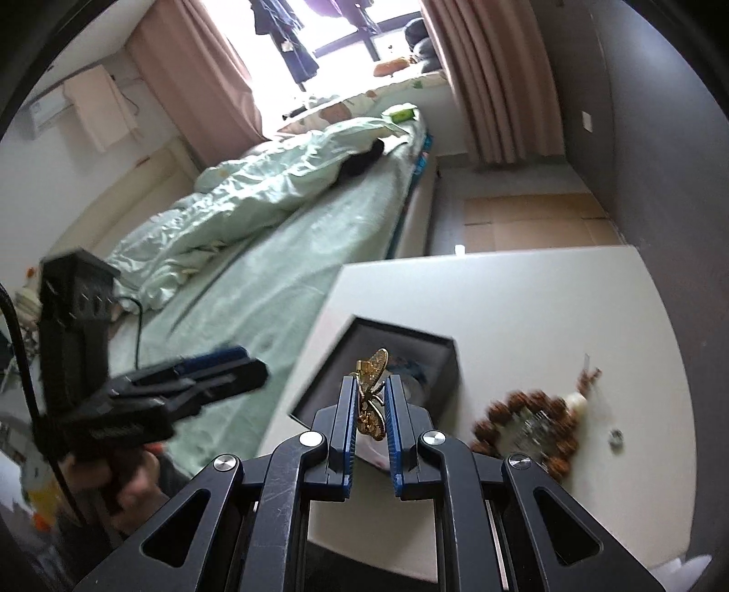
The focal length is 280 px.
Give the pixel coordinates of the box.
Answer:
(438, 360)

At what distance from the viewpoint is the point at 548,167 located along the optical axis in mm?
1200

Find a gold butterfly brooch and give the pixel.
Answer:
(372,392)

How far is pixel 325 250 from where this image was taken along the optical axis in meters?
0.502

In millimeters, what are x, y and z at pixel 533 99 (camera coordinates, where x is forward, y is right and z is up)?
(946, 862, 1123)

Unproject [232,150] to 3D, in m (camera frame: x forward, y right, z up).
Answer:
(1.688, -1.037, 1.243)

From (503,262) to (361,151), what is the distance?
23.51 inches

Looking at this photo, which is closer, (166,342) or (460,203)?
(166,342)

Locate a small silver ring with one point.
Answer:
(616, 440)

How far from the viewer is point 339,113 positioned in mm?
1429

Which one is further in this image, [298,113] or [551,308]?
[298,113]

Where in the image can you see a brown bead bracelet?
[524, 424]

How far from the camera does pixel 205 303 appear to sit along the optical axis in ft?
1.847

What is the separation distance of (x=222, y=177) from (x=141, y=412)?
1525 millimetres

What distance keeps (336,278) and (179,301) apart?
52.9 cm

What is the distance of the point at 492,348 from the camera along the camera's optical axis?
9.94 inches

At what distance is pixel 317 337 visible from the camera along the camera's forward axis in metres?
0.352

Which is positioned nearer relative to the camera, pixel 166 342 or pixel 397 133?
pixel 166 342

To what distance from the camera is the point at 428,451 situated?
0.074m

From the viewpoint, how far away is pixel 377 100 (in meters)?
1.314

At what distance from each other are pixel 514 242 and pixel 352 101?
1.282m
